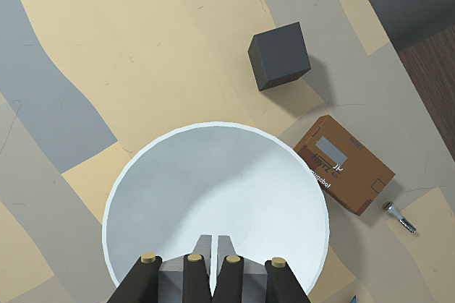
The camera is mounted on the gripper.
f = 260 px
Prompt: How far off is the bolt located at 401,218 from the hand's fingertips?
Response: 21.8 centimetres.

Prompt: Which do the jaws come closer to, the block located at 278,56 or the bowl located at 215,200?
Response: The bowl.

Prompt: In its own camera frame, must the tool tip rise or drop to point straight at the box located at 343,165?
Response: Up.

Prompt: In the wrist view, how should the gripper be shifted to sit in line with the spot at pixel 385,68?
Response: 15.7 centimetres right, then 11.7 centimetres up.

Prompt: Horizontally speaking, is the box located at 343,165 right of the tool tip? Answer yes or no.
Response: Yes.

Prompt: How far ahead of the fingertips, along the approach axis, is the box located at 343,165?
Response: 11.5 centimetres.

